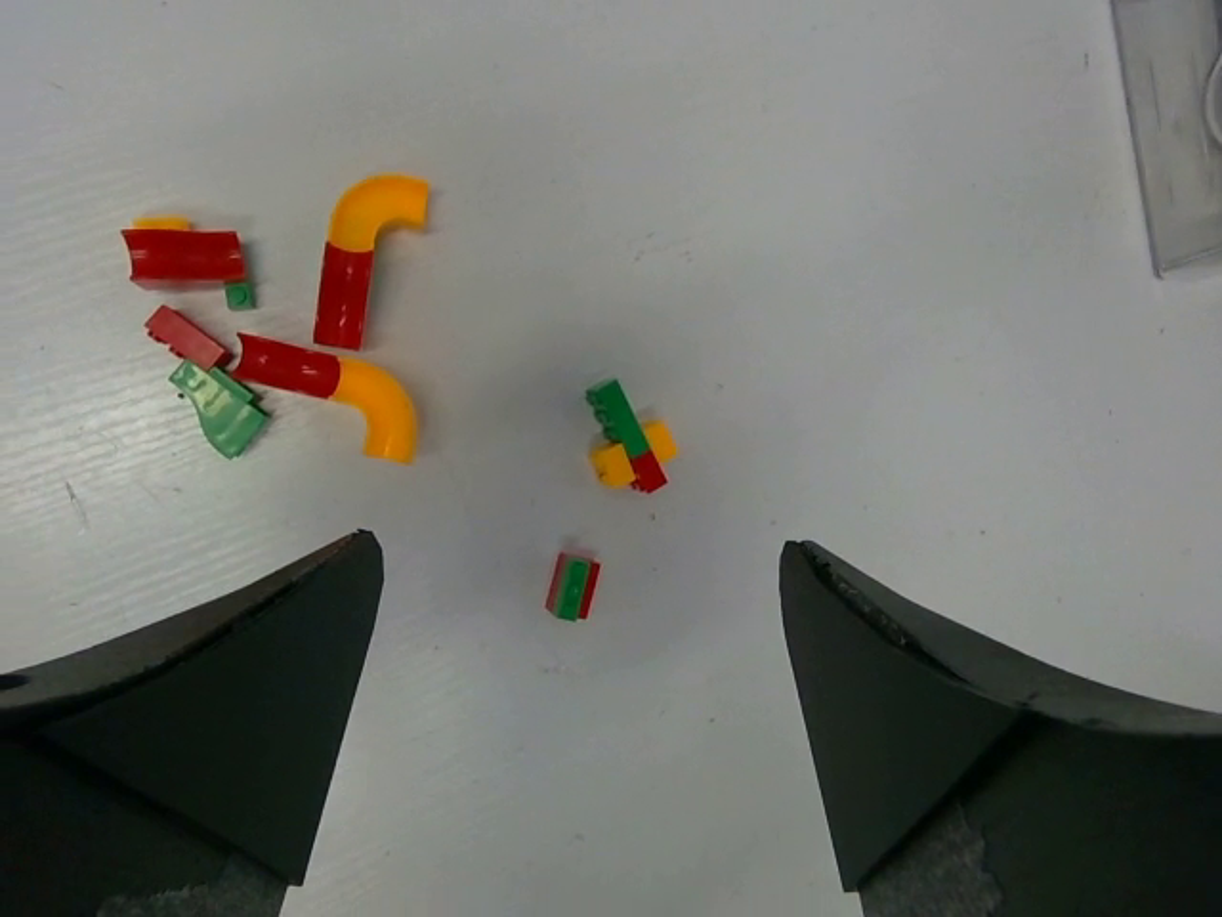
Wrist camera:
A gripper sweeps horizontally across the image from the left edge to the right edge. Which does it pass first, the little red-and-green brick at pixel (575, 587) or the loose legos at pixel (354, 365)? the loose legos
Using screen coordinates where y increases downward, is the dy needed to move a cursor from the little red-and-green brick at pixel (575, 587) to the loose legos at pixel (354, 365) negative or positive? negative
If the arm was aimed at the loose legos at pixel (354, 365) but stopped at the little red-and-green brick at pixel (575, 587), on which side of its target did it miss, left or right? right
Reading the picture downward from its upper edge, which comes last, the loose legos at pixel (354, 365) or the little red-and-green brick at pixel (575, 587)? the little red-and-green brick
